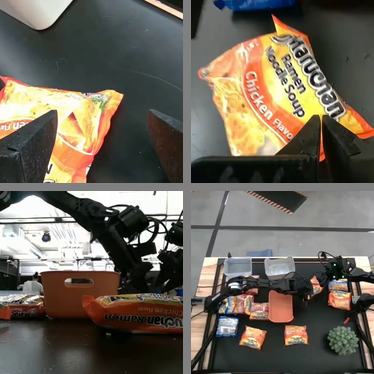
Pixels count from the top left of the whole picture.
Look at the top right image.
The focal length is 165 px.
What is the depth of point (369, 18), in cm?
16.9
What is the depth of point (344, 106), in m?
0.120
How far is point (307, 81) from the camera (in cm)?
12.7
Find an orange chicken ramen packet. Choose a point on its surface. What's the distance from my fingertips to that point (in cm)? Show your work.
Where the fingertips would meet: pixel (321, 121), depth ≈ 11.0 cm
Orange chicken ramen packet: pixel (279, 87), depth ≈ 13.0 cm
Ahead = object depth − fingertip depth = 13.0 − 11.0 = 2.0 cm
Right of the fingertips ≈ -3.1 cm
Down from the fingertips ≈ -2.4 cm
Distance = √(ahead² + right² + down²) = √(2.0² + (-3.1)² + (-2.4)²) = 4.4 cm
